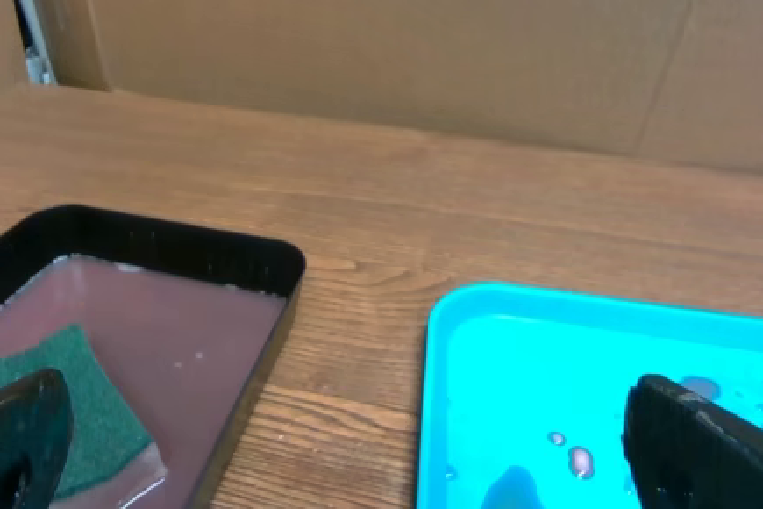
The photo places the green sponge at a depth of 9.5 inches.
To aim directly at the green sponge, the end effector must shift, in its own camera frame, down.
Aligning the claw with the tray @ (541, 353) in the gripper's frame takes 4.4 inches to the right and 6.2 inches down.
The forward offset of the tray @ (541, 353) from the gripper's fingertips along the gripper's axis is 7.5 inches.
